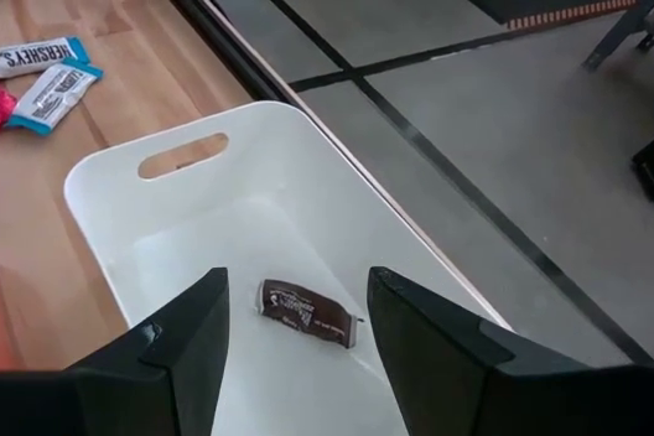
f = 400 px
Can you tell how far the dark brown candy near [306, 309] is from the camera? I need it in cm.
Its depth is about 23.0 cm.
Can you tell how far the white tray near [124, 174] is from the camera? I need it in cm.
Its depth is about 21.5 cm.
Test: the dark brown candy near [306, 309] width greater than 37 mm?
nope
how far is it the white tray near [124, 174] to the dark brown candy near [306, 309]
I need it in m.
Somewhere around 0.125 m.
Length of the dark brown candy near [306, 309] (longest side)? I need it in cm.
Best guess, 6.1 cm.
